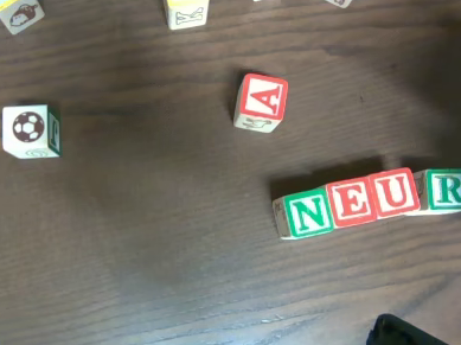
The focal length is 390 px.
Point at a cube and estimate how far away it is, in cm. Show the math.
Position in the image: (262, 97)
Endpoints: (256, 131), (266, 76)
Apparent size = √((266 − 256)² + (131 − 76)²) = 56 px
Real size ≈ 3.8 cm
Depth = focal length × real size / apparent size = 390 × 3.8 / 56 = 26.5 cm
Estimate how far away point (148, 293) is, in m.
0.27
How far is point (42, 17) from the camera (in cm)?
29.5
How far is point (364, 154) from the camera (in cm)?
28.8
